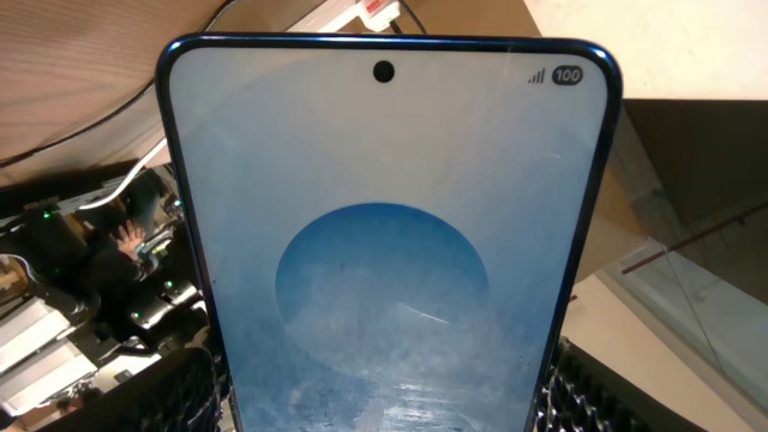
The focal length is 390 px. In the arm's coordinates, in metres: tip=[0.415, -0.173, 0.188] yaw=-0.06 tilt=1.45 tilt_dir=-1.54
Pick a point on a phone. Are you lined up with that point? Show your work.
Phone: at (384, 264)
Going straight down, the gripper lands at: (383, 354)
Offset right in the picture ≈ 0.016 m
Offset up in the picture ≈ 0.007 m
Picture right, in the arm's axes = (cos(yaw), sin(yaw)) = (cos(-0.06), sin(-0.06)) = (0.998, -0.060)
Picture up, in the arm's axes = (-sin(yaw), cos(yaw)) = (0.060, 0.998)
Move = offset right × picture right + offset up × picture up = 0.016 × (0.998, -0.060) + 0.007 × (0.060, 0.998) = (0.016, 0.006) m
Target = tip + move = (0.415, -0.173) + (0.016, 0.006) = (0.431, -0.167) m
Length of the move = √(0.016² + 0.006²) = 0.017 m
Lined up (within 0.02 m)? 0.017 < 0.02, so yes
